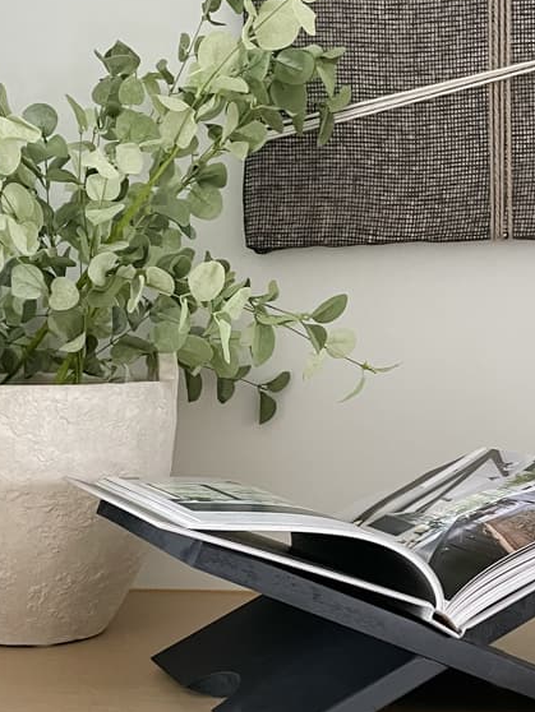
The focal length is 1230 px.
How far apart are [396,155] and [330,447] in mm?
281

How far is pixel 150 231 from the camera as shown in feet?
3.28

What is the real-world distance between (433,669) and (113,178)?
38 centimetres

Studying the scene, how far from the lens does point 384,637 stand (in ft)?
2.33

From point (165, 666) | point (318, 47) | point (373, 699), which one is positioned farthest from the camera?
point (318, 47)

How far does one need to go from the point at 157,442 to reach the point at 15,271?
0.17 m

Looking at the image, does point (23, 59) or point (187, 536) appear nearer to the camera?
point (187, 536)

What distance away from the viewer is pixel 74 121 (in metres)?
1.21

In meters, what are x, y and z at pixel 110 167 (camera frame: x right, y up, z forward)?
(-0.10, 0.12, 0.82)

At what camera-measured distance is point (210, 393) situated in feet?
3.93

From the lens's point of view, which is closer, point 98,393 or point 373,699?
point 373,699

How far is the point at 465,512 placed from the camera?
868mm

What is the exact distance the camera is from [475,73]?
45.0 inches

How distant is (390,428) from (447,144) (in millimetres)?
269

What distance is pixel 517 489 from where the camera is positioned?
875mm

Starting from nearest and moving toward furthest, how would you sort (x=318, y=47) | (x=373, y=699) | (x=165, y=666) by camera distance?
(x=373, y=699)
(x=165, y=666)
(x=318, y=47)

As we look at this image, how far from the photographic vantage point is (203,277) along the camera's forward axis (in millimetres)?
888

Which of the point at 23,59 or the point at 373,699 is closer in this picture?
the point at 373,699

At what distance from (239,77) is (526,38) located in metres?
0.34

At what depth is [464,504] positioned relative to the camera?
0.89 meters

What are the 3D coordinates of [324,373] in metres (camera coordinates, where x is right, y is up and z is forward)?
(0.06, -0.02, 1.19)

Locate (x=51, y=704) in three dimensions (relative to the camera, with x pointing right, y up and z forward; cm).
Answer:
(-14, -23, 81)

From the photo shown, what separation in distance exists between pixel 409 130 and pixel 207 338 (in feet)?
0.97
